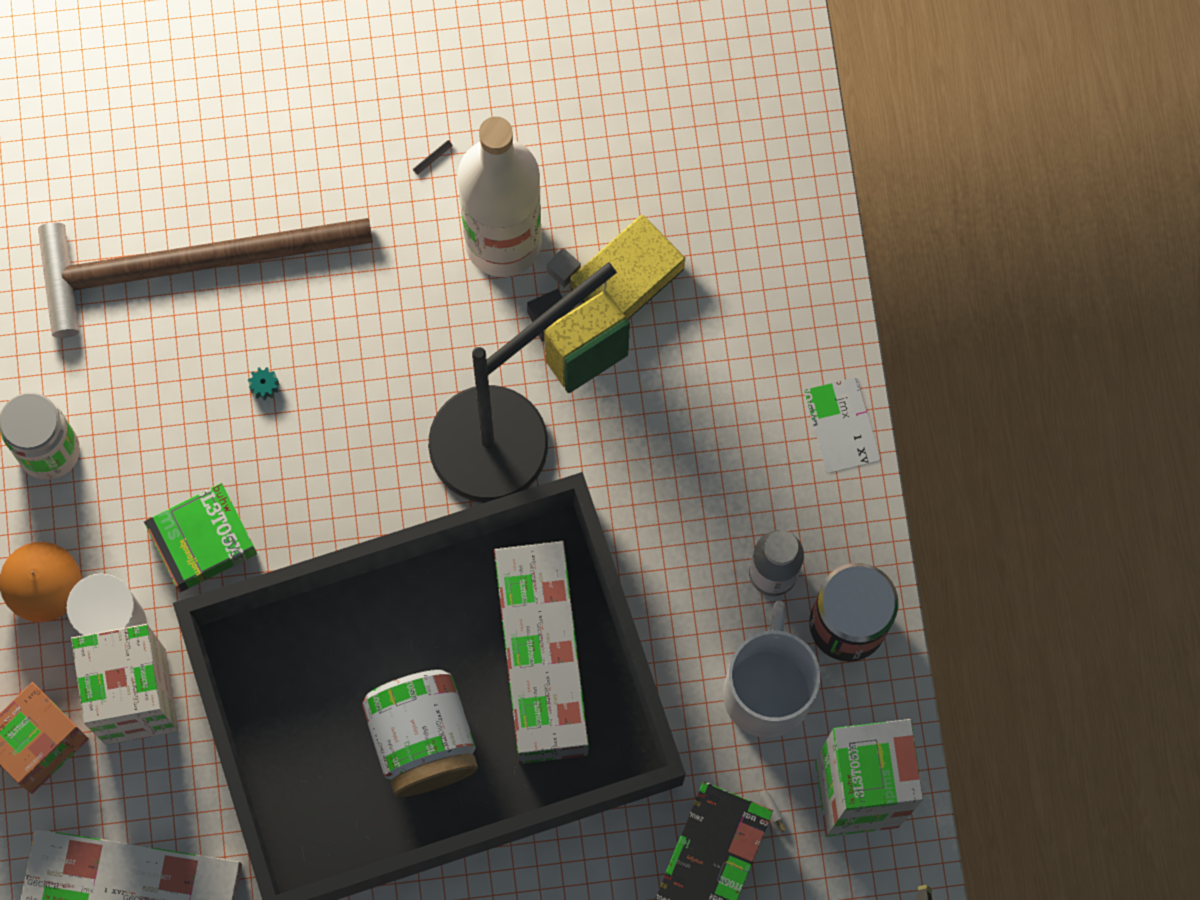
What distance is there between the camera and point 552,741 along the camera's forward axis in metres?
2.695

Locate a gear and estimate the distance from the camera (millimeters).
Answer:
(261,387), 2831 millimeters

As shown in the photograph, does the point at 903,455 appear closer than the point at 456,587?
No

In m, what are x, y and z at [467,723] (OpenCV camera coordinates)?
(-0.123, 0.253, 2.718)

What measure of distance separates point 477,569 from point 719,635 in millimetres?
239

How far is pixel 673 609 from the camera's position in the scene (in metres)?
2.798

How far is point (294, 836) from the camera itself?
2.738 m

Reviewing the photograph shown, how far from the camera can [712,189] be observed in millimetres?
2904

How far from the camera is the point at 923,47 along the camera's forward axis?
3.670 metres

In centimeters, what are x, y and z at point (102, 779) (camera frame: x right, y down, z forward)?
(-46.6, 30.9, 275.2)

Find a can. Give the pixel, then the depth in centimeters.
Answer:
[853,612], 268.7 centimeters

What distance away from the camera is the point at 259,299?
2.870 metres

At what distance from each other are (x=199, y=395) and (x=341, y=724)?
35.3 centimetres

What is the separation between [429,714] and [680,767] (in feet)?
0.769

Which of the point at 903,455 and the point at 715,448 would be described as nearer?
the point at 715,448

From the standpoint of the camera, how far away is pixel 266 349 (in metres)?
2.858

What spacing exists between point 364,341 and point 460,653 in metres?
0.323

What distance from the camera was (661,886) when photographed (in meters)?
2.669
